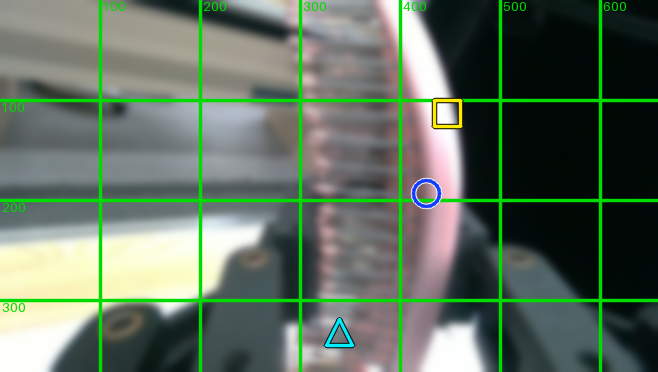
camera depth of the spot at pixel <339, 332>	9.5 centimeters.
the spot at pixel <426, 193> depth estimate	7.3 centimeters.
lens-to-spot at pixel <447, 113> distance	7.2 centimeters.
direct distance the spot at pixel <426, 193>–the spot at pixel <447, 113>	1.8 centimeters.
